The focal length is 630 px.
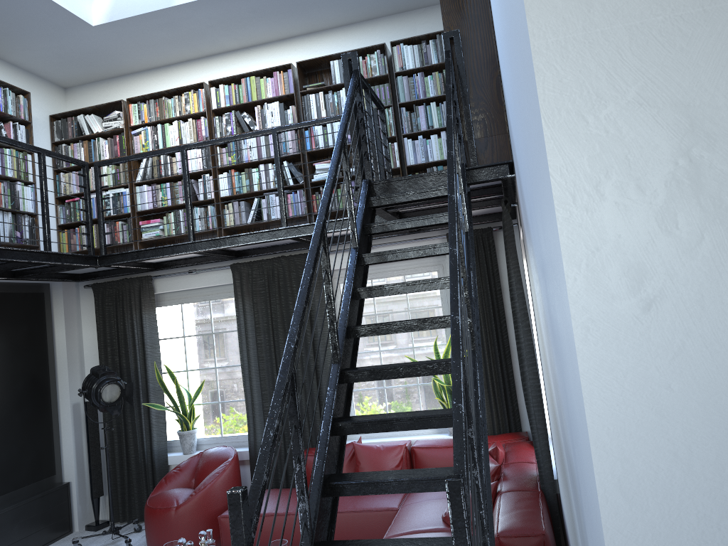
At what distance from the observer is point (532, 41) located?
1068mm

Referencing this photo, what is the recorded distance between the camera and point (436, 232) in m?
5.73

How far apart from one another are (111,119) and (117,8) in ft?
4.02

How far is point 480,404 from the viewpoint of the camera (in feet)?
7.51

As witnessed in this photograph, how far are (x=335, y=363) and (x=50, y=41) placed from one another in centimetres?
475

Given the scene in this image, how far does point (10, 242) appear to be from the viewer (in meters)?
5.36

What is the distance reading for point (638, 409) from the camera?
99 cm

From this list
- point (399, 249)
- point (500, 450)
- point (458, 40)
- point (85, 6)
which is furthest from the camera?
point (85, 6)

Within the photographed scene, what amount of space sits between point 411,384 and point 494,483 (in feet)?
6.43

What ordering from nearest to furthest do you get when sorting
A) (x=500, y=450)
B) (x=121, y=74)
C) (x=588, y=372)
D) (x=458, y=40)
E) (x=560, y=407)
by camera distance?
(x=588, y=372) → (x=560, y=407) → (x=458, y=40) → (x=500, y=450) → (x=121, y=74)

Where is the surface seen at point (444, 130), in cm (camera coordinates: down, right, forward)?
(-104, 71, 558)

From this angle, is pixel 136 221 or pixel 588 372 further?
pixel 136 221

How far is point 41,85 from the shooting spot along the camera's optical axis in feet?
21.1

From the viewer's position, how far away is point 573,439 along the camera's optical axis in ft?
4.82

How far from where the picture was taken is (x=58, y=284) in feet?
20.8

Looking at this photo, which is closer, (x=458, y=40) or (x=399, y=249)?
(x=399, y=249)

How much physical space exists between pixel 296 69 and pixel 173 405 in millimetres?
3447

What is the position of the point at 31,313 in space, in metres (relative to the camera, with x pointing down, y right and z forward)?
(0.63, -3.19, 6.04)

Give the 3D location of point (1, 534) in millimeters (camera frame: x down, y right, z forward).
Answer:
(2403, -3038, 5283)

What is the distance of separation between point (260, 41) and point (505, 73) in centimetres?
398

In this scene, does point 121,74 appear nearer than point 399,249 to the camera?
No

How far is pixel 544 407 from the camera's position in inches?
200

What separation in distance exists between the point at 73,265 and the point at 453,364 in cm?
423
